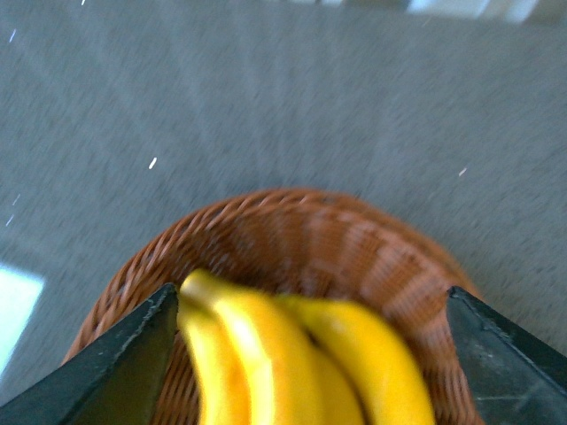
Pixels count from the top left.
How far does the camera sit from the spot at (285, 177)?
Roughly 317 millimetres from the viewpoint.

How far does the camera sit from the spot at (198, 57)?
Roughly 391 millimetres from the viewpoint.

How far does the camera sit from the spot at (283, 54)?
Roughly 392 millimetres from the viewpoint.

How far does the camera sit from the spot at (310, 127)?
Roughly 344 millimetres from the viewpoint.

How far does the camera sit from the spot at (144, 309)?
Roughly 85 millimetres from the viewpoint.

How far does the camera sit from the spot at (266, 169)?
Roughly 321 millimetres from the viewpoint.

